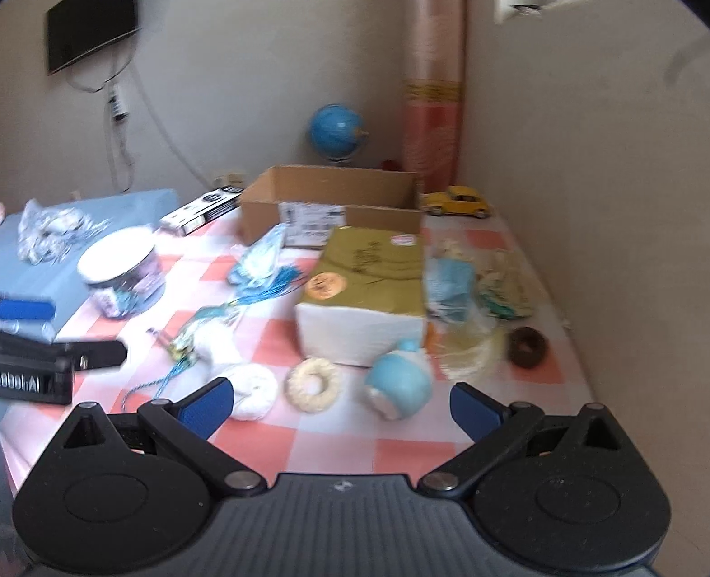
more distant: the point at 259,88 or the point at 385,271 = The point at 259,88.
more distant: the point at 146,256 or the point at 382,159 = The point at 382,159.
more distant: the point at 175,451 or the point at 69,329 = The point at 69,329.
